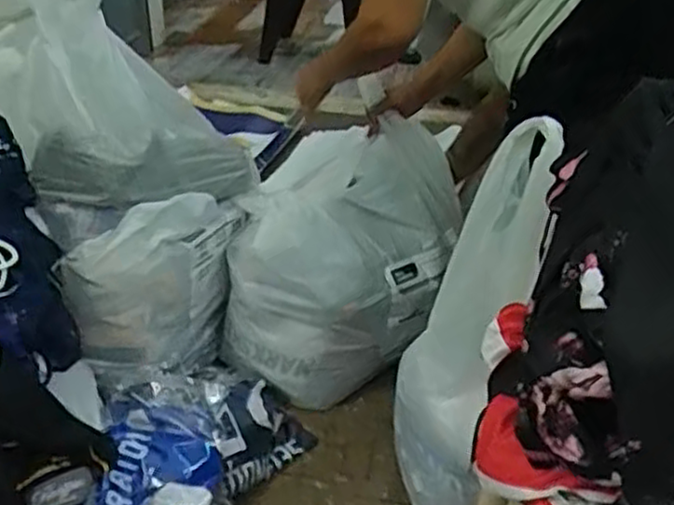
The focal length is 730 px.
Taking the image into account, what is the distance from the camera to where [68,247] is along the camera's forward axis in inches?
49.22

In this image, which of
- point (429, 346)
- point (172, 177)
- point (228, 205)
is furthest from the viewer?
point (228, 205)

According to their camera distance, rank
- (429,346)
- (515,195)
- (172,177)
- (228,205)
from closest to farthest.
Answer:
(515,195), (429,346), (172,177), (228,205)

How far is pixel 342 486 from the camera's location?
124.1cm

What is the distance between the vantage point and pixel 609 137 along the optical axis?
0.723m

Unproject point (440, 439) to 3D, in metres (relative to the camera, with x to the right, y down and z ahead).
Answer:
(0.154, 0.279, 1.093)

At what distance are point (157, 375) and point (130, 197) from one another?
0.304 m

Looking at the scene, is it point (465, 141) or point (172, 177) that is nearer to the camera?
point (172, 177)

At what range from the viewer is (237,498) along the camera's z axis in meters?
1.178

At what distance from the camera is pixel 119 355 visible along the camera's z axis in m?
1.278

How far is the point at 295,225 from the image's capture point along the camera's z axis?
1.320 m

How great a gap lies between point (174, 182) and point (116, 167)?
113 mm

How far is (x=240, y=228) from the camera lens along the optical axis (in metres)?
1.414

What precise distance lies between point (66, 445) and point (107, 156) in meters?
0.447

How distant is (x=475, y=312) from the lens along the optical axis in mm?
1081

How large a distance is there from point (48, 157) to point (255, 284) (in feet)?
1.349

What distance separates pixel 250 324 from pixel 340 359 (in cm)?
18.0

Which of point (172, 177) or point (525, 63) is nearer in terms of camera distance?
point (525, 63)

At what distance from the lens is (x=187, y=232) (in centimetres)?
125.5

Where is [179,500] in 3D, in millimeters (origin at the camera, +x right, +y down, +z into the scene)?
(-234, 369, 1088)

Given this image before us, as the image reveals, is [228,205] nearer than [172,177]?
No

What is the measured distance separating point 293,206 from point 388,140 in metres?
0.236

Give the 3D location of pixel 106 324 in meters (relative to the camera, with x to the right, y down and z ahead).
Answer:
(-0.382, 0.120, 1.217)
